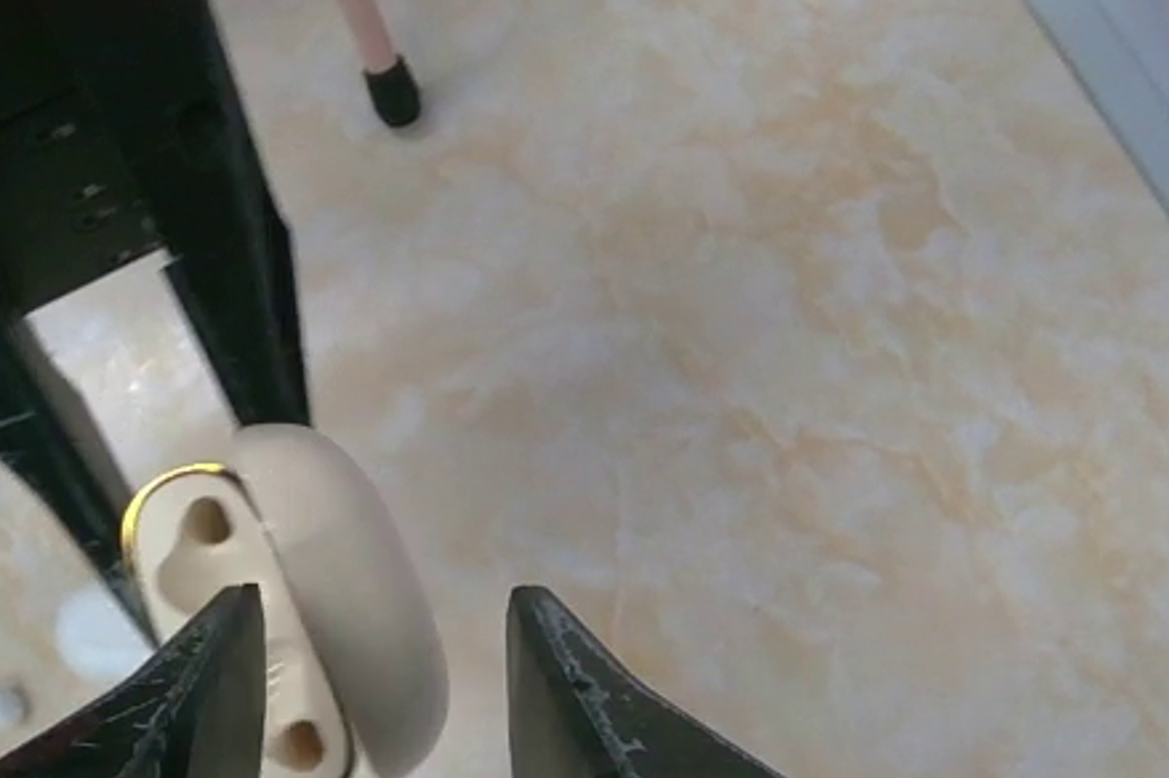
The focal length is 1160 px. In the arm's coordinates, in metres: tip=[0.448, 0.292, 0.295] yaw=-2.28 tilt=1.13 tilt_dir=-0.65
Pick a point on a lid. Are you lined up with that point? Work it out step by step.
Lid: pixel (376, 576)
Spot straight below the gripper: (488, 699)
Offset right in the image ≈ -0.003 m
Offset up in the image ≈ 0.005 m
Image right, in the arm's axes = (cos(yaw), sin(yaw)) = (cos(-2.28), sin(-2.28)) = (-0.651, -0.759)
Image up, in the arm's axes = (-sin(yaw), cos(yaw)) = (0.759, -0.651)
Move = offset right × image right + offset up × image up = -0.003 × (-0.651, -0.759) + 0.005 × (0.759, -0.651) = (0.006, -0.001) m
Target = tip + move = (0.448, 0.292) + (0.006, -0.001) = (0.454, 0.291) m
Length of the move = √(0.006² + (-0.001)²) = 0.006 m
Lined up (within 0.02 m)? 0.006 < 0.02, so yes
